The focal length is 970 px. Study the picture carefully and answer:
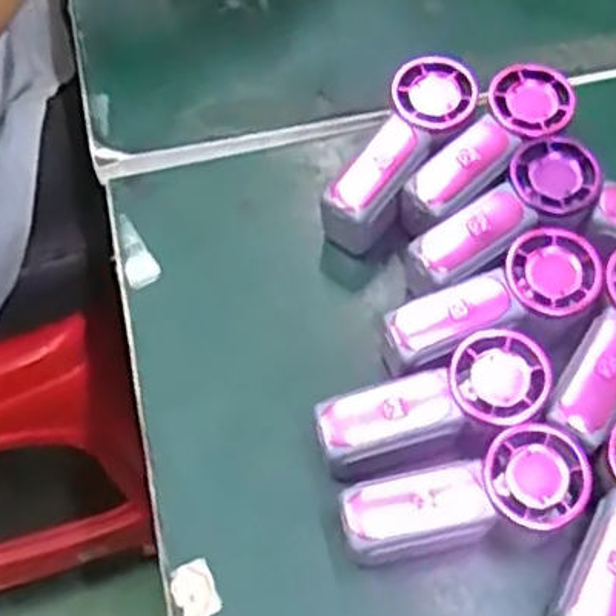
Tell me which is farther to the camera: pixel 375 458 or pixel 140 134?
pixel 140 134

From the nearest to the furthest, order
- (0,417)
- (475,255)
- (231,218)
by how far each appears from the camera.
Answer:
(475,255) → (231,218) → (0,417)

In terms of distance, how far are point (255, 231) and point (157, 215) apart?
0.048 m

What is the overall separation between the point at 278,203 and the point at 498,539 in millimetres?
184

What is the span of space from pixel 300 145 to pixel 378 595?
0.213 metres

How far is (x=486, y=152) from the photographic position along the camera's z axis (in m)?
0.427

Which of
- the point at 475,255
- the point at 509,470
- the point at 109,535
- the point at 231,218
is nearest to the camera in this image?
the point at 509,470

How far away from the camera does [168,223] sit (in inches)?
18.10

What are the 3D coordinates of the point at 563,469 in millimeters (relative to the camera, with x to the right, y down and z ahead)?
(96, 61, 362)

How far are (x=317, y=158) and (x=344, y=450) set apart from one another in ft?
0.521

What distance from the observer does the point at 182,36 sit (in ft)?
1.756

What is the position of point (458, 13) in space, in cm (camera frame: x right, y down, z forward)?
(8.1, -15.8, 50.7)

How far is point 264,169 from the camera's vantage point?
0.470m

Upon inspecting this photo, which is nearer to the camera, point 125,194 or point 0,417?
point 125,194

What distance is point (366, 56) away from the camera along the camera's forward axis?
49.0cm

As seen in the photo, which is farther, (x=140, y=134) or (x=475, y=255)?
(x=140, y=134)

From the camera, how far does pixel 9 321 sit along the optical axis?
0.683 meters

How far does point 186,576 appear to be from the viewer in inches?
15.45

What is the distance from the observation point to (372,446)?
0.376 meters

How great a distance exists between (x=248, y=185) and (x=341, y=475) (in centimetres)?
16.0

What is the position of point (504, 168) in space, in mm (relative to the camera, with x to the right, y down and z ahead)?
(87, -62, 422)

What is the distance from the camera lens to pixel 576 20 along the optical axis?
20.61 inches

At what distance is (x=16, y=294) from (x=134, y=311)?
0.235 meters
